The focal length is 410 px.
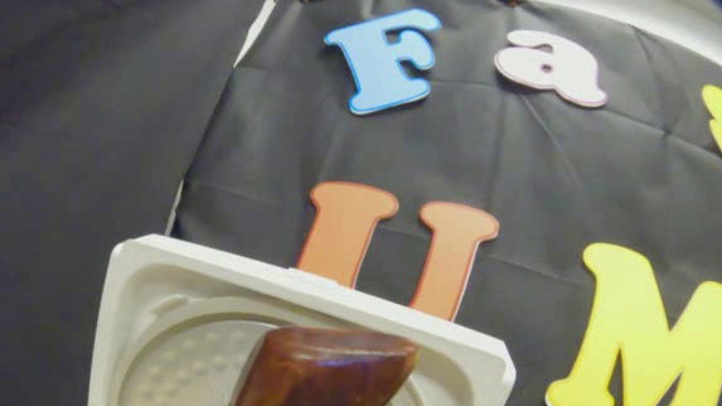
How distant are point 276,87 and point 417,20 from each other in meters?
0.365

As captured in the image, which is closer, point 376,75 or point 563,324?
point 563,324

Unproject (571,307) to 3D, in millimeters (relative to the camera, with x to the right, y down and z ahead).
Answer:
(324, 143, 535)

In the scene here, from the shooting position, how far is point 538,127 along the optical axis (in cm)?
67.6

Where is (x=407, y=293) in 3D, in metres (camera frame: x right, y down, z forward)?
(0.073, 0.150, 0.603)

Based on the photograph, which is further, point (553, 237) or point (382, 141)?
point (382, 141)

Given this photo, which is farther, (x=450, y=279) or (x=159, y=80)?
(x=159, y=80)

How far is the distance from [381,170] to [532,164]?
0.260 metres

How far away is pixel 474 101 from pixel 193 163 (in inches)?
21.42

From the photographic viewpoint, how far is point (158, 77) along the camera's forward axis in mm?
697

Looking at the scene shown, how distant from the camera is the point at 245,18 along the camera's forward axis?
2.794 feet

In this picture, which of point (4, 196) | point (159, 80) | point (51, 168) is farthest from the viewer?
point (159, 80)

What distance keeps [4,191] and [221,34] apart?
56.6 cm

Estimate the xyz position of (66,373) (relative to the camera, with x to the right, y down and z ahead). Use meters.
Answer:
(-0.551, 0.345, 0.552)

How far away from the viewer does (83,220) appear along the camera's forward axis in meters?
0.618

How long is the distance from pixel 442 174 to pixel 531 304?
0.864 feet

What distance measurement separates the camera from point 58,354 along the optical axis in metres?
0.546

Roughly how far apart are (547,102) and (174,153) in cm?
70.6

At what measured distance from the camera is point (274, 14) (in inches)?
34.67

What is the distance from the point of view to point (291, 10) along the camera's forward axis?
34.66 inches

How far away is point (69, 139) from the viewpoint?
2.041 ft

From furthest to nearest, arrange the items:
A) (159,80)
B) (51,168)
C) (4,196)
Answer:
(159,80), (51,168), (4,196)

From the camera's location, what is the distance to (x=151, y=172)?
657mm
